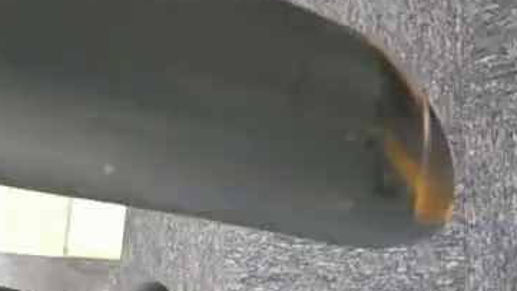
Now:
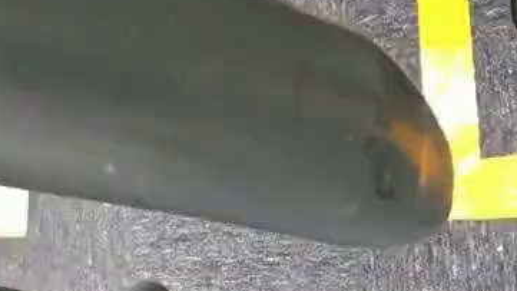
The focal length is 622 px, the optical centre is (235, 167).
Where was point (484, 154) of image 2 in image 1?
out of view
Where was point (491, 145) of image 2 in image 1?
out of view
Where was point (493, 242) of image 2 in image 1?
out of view
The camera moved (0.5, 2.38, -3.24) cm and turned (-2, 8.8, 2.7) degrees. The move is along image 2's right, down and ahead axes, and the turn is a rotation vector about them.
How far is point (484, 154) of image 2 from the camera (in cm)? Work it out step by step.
In image 1: out of view, so can't triangulate
Depth ≈ 63.9 cm
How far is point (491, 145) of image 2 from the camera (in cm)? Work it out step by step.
In image 1: out of view, so can't triangulate
Depth ≈ 63.3 cm
